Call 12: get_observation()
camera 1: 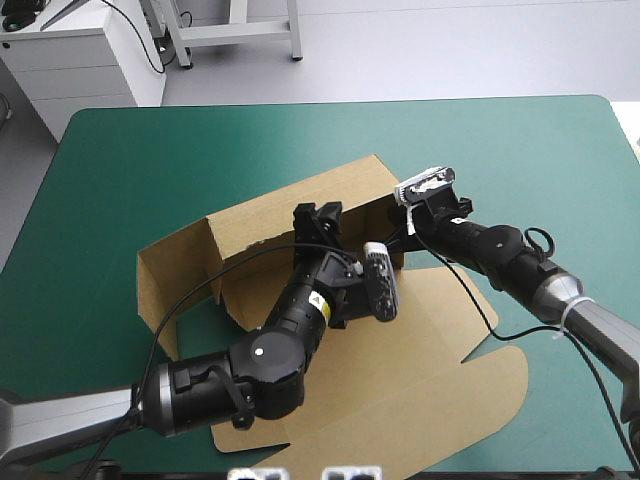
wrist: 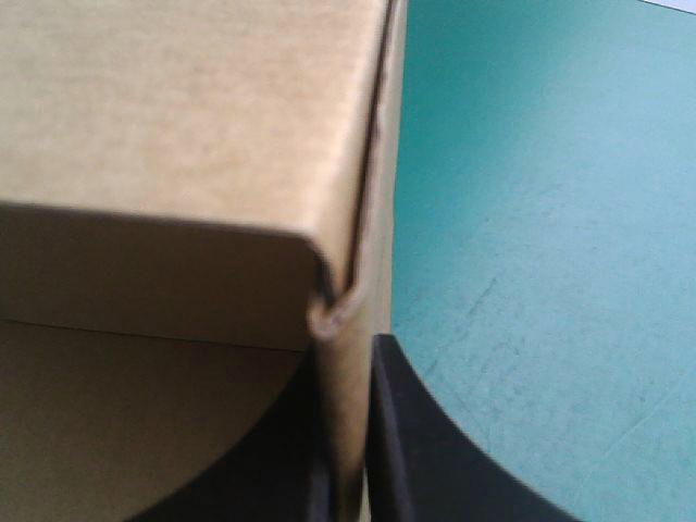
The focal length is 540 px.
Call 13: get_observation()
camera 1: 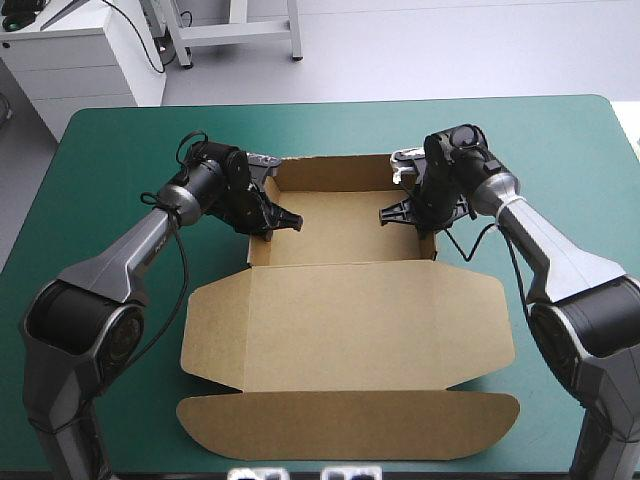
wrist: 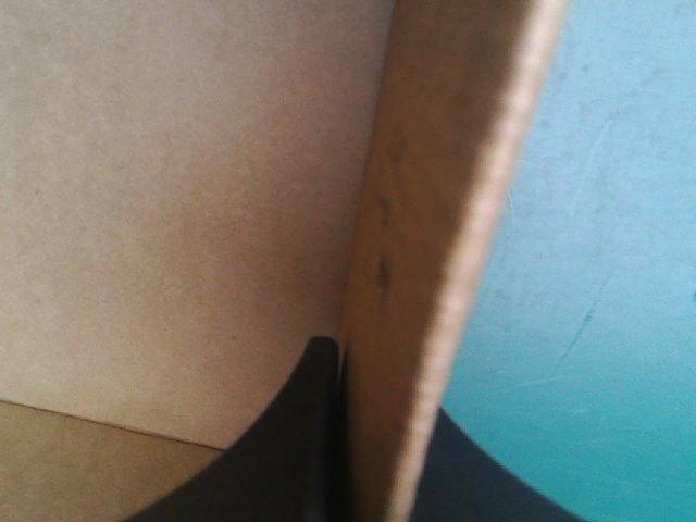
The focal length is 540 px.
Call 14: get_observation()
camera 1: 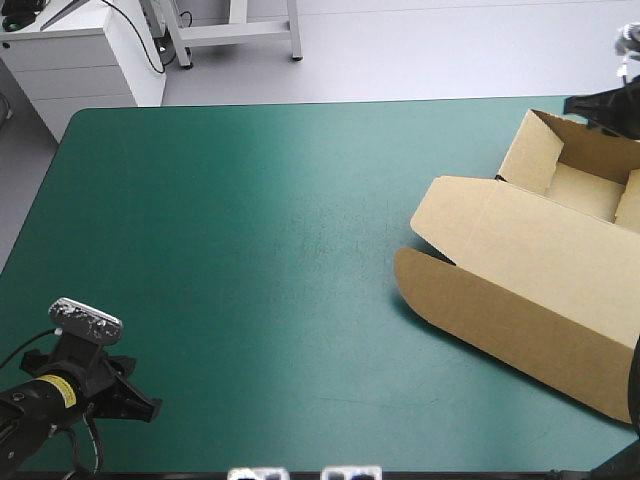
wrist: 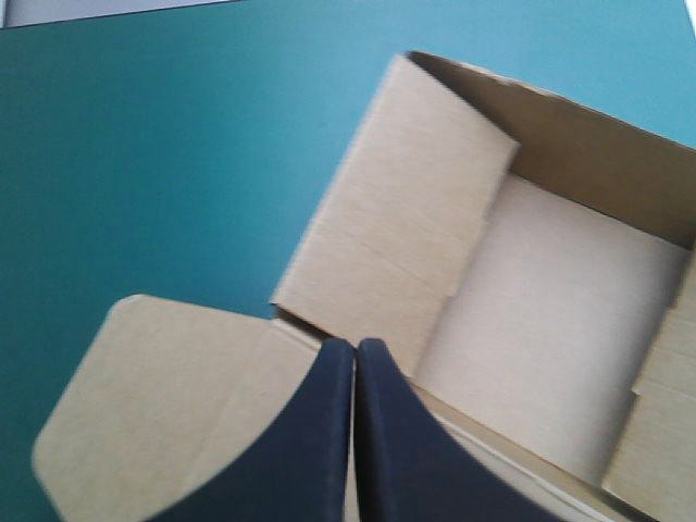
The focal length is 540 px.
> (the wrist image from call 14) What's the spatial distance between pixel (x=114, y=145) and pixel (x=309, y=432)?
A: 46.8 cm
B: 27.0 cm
A
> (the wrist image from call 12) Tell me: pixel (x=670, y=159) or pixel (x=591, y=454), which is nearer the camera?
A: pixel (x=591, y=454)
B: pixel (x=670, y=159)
A
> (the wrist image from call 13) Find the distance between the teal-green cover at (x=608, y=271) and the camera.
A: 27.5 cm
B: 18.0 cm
B
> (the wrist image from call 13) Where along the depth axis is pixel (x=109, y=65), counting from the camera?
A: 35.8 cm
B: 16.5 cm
B
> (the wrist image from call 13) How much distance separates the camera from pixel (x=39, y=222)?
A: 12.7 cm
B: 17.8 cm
B
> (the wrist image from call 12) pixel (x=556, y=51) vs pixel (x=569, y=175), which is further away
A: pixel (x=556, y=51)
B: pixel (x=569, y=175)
A
